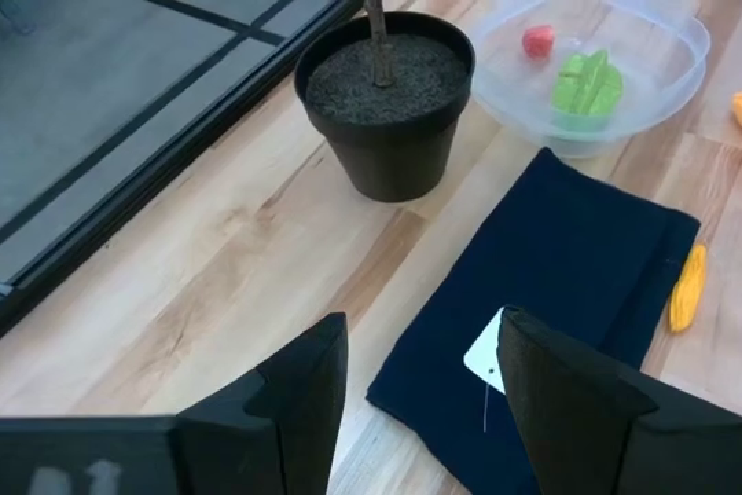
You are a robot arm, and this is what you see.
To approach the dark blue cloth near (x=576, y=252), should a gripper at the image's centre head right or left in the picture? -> Right.
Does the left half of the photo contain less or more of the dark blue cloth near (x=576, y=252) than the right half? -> Less.
